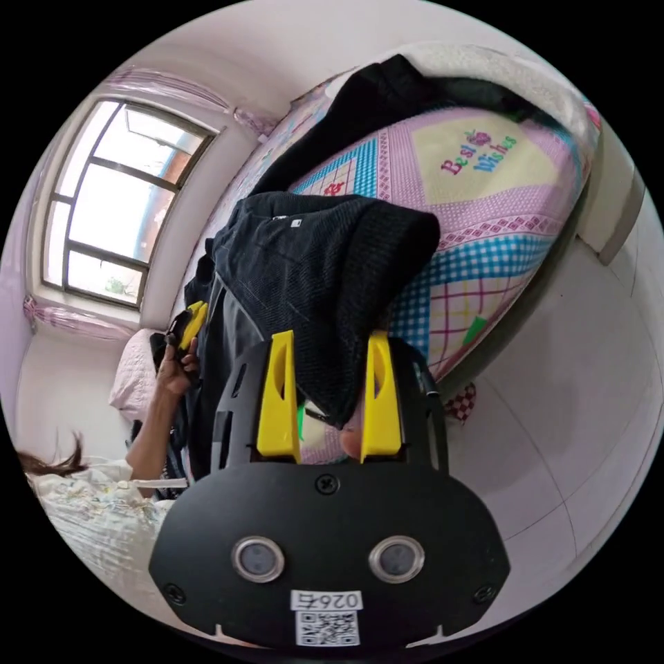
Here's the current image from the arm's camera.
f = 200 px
Query: Give me the depth of the spot at pixel <192, 196>. No need to be exact. Say it as you would aloud.
Result: one thousand sixty-eight millimetres
Query: Between the spot at pixel <192, 196> and the spot at pixel <333, 190>, what's the distance? No need to be exact. Say it as you would aloud.
Result: one thousand six hundred seventy-four millimetres
Query: Work out which of the spot at pixel <333, 190> and the spot at pixel <471, 324> is closer to the camera.
Result: the spot at pixel <471, 324>
